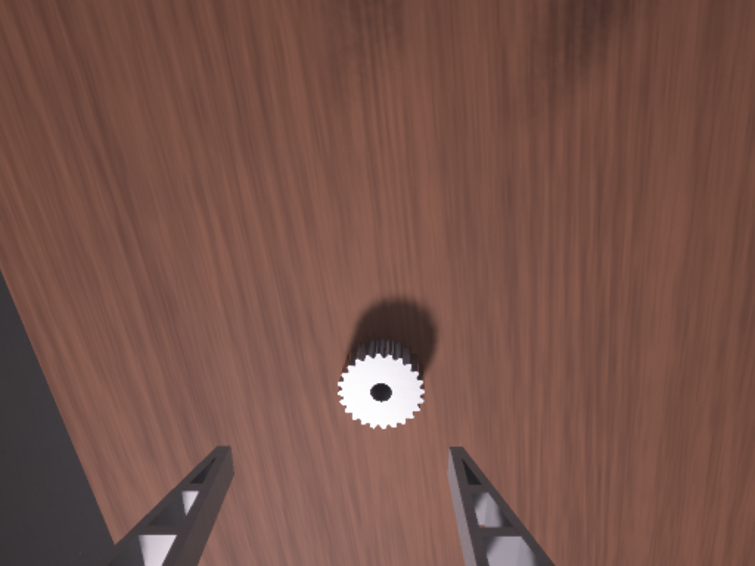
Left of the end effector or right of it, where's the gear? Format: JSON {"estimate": "right"}
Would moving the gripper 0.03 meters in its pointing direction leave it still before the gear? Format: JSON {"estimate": true}
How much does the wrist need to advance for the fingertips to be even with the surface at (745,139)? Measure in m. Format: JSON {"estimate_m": 0.068}
